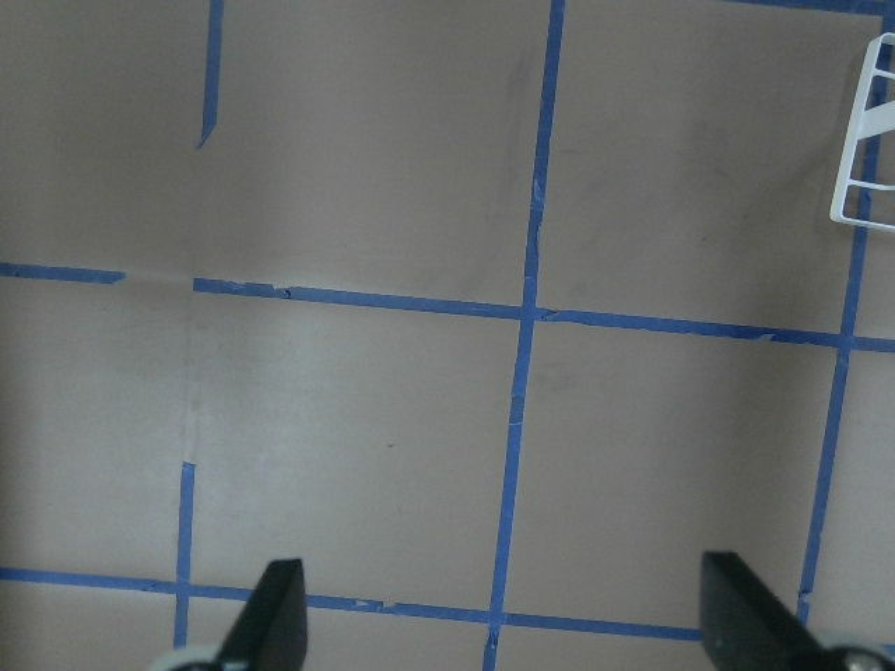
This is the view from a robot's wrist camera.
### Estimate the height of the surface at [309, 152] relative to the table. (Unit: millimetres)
0

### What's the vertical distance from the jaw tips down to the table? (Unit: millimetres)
331

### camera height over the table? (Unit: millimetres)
484

